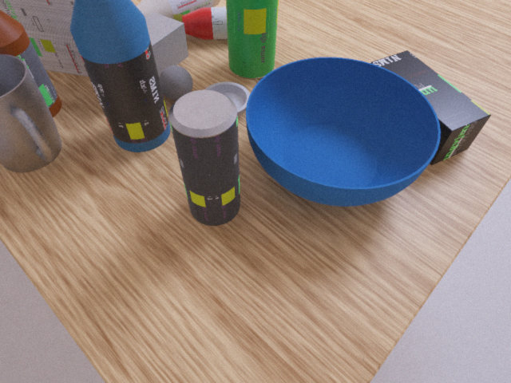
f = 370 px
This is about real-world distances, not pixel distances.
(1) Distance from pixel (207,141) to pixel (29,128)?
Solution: 19.4 centimetres
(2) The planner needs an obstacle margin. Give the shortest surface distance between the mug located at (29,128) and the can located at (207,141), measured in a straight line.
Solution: 14.3 centimetres
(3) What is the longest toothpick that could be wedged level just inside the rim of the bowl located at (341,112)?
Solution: 18.8 centimetres
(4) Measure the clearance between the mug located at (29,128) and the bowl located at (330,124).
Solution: 19.8 centimetres
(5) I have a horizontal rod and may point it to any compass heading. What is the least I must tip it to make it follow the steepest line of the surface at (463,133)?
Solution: 90°
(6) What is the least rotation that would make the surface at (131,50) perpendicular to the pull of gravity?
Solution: 90°
